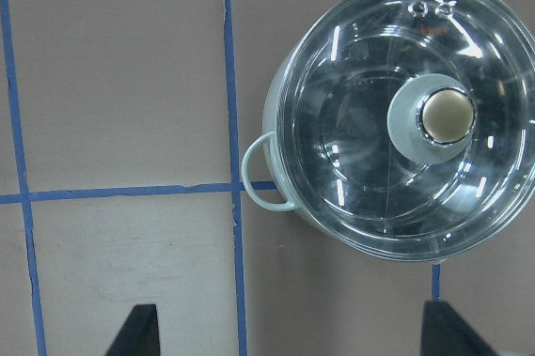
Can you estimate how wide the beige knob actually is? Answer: 38 millimetres.
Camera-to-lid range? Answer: 326 millimetres.
